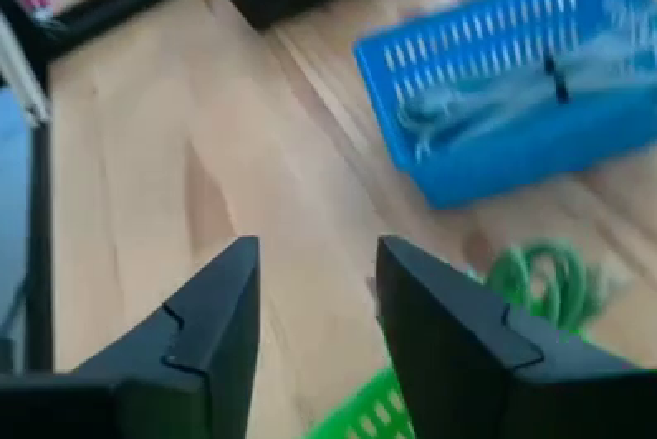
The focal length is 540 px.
**how much do i slide the jaws over and up or down so they're lined up on the green basket near (366, 434)
Use cm. Answer in JSON. Count right and up as positive.**
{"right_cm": 2.5, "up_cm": -11.3}

**What direction, left or right, puts the gripper in line with the blue basket near (490, 37)? Answer in JSON.**
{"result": "right"}

**How far is the blue basket near (490, 37) displaced vertically from the end effector's aim, in the end effector frame? Use cm. Answer in JSON. Positive means up.**
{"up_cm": 1.4}

**what's the forward distance to the green basket near (366, 434) from the fingertips along the tool axis
Use cm. Answer in JSON.**
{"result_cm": 6.0}

**So how far away from us is the blue basket near (490, 37) in this picture? Use cm. Answer in JSON.**
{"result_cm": 33.5}

